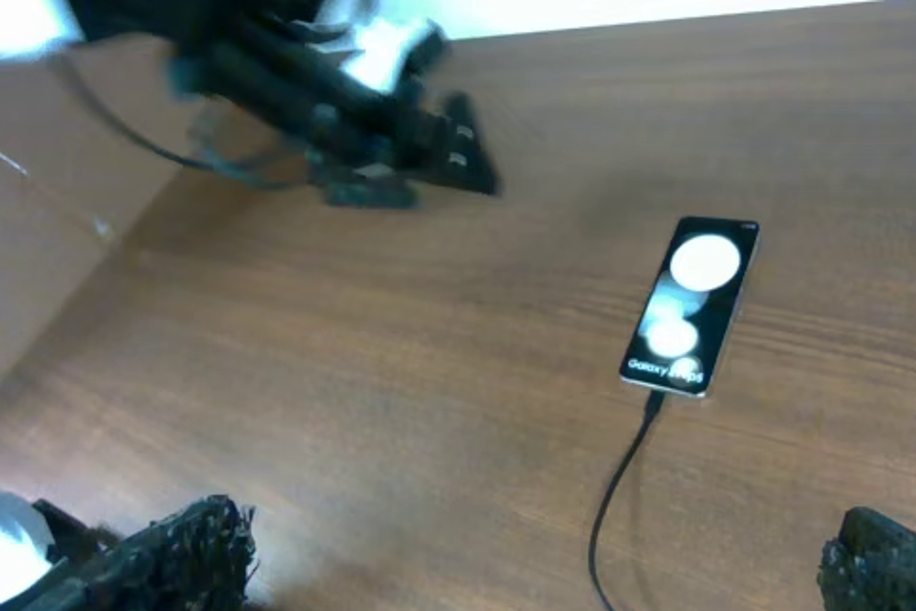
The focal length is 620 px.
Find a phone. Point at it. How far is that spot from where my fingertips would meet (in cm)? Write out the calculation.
Where the fingertips would meet: pixel (541, 533), depth ≈ 9.5 cm
Phone: pixel (690, 309), depth ≈ 49.6 cm
Forward = object depth - fingertip depth = 49.6 - 9.5 = 40.1 cm
Right of the fingertips ≈ 11.8 cm
Down from the fingertips ≈ -3.3 cm
Straight-line distance = √(forward² + right² + down²) = √(40.1² + 11.8² + (-3.3)²) = 41.9 cm
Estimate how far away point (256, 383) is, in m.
0.639
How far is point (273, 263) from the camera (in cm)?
74.8
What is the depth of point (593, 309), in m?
0.537
